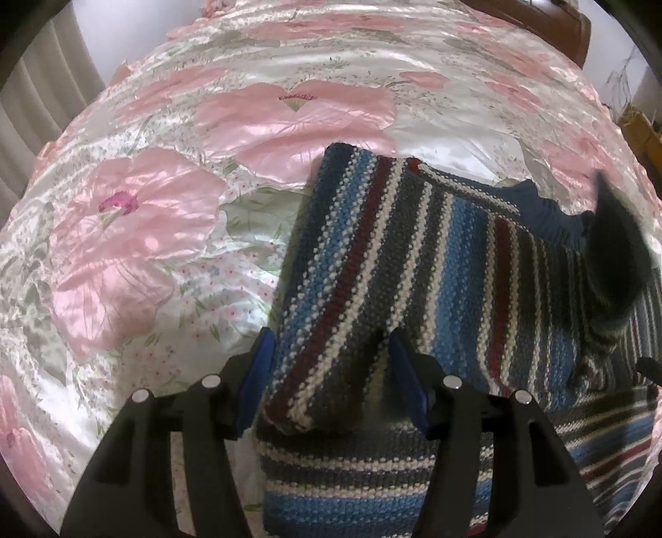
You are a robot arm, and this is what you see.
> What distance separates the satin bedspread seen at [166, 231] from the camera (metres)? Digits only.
0.150
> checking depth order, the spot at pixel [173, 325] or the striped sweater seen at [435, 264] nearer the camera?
spot at pixel [173, 325]
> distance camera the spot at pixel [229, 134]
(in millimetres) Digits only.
192
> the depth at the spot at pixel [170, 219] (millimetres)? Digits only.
155
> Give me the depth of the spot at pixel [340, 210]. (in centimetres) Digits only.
15.1
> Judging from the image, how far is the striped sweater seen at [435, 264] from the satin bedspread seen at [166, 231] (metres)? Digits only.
0.182
